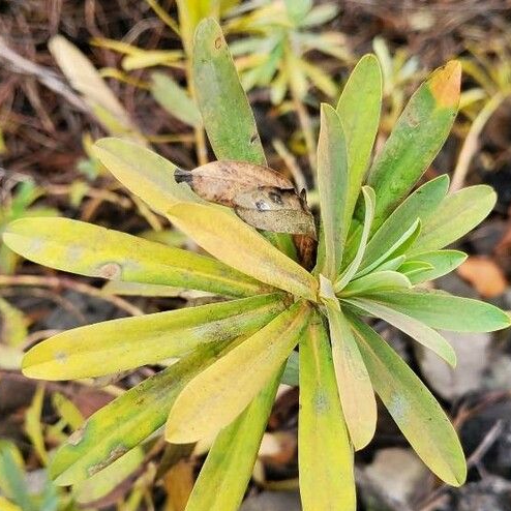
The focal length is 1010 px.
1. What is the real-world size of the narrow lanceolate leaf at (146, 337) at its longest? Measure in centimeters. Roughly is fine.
Around 7 centimeters, longest side.
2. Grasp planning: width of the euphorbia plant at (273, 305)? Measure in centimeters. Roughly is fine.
Roughly 15 centimeters.
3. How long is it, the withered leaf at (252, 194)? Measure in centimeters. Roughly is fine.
4 centimeters end to end.
